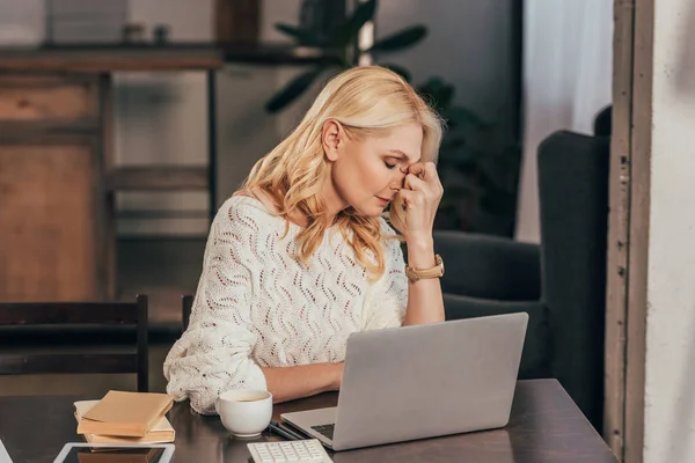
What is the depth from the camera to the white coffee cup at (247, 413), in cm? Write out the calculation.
Opposite edges: (216, 409), (272, 409)
Physical size across the view ≈ 8.7 cm
Size in the image = 272 - 216 = 56 px
Focal length ≈ 1940 px
Distance from the camera = focal length × physical size / size in the image = 1940 × 8.7 / 56 = 301.4 cm
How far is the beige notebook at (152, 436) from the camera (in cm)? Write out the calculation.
Opposite edges: (77, 422), (169, 422)
Physical size across the view ≈ 14.1 cm
Size in the image = 169 - 77 = 92 px
Distance from the camera = focal length × physical size / size in the image = 1940 × 14.1 / 92 = 297.3 cm
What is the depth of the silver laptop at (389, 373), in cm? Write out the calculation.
Opposite edges: (279, 415), (517, 382)
Physical size across the view ≈ 36.3 cm
Size in the image = √((517 - 279)² + (415 - 382)²) = 240 px
Distance from the camera = focal length × physical size / size in the image = 1940 × 36.3 / 240 = 293.4 cm
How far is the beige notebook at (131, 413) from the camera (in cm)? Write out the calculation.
Opposite edges: (77, 432), (173, 398)
Physical size across the view ≈ 15.6 cm
Size in the image = √((173 - 77)² + (432 - 398)²) = 102 px
Distance from the camera = focal length × physical size / size in the image = 1940 × 15.6 / 102 = 296.7 cm
